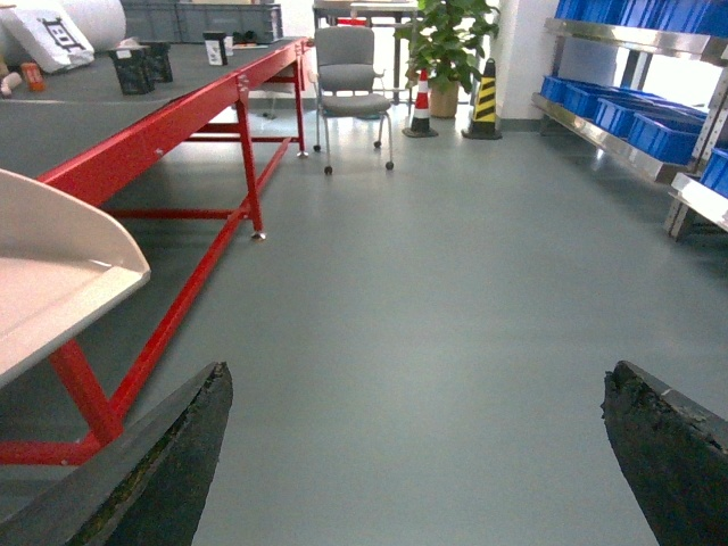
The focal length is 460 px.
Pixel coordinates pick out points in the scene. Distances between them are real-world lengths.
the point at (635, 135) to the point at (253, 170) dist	7 feet.
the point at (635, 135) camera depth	8 feet.
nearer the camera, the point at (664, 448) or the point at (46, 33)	The point at (664, 448).
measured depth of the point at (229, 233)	7 feet.
